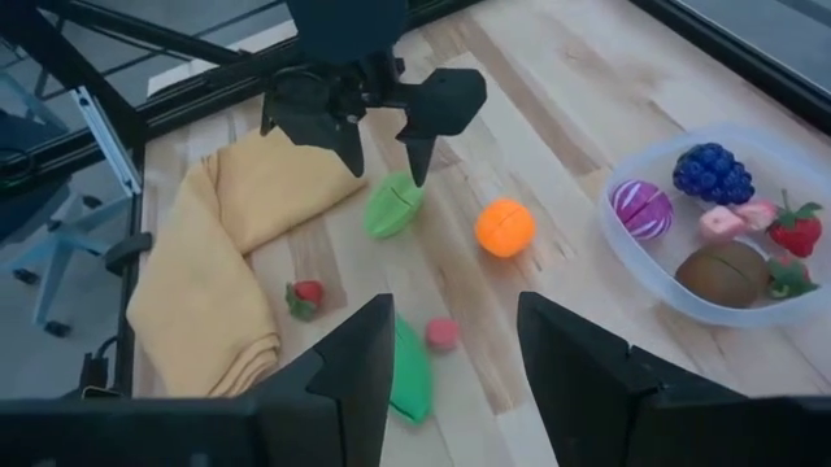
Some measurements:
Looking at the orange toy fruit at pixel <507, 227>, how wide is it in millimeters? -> 51 millimetres
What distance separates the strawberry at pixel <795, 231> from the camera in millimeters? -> 335 millimetres
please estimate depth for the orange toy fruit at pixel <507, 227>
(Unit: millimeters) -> 373 millimetres
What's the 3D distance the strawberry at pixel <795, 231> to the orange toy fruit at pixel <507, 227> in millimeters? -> 227 millimetres
